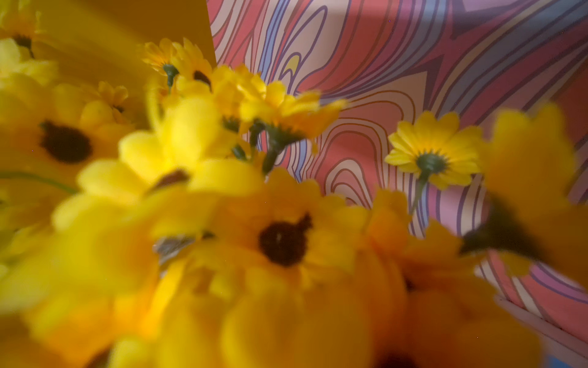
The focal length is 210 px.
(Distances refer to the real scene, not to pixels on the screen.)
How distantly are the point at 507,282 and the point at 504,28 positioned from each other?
1.075 ft

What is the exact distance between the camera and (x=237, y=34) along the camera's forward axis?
41.9 centimetres

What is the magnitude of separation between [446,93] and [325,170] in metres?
0.228

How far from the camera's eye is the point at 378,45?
0.934 feet

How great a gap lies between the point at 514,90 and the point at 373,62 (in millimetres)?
161

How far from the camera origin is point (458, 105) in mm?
264

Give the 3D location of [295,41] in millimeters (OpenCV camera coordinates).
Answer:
(20, -228, 354)

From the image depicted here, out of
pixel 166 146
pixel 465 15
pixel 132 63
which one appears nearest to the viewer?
pixel 166 146

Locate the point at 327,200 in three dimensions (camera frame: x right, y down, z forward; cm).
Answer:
(1.6, 0.6, 7.6)

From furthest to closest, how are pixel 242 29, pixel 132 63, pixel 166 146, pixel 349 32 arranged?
pixel 242 29 → pixel 349 32 → pixel 132 63 → pixel 166 146

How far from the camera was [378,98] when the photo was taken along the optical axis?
1.037 ft

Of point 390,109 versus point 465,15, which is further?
point 390,109

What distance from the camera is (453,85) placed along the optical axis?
25.8 centimetres

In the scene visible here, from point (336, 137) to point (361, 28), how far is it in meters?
0.159

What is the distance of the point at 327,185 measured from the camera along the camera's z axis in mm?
455

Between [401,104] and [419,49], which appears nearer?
[419,49]

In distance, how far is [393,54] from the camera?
0.279 m

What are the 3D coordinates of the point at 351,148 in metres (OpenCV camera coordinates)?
(0.124, -0.061, 0.382)

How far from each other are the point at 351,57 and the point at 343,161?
0.545 ft

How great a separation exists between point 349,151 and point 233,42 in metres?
0.322

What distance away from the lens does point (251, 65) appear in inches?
16.99

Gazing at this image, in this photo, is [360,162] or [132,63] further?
[360,162]

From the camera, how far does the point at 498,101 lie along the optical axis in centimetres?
24.1
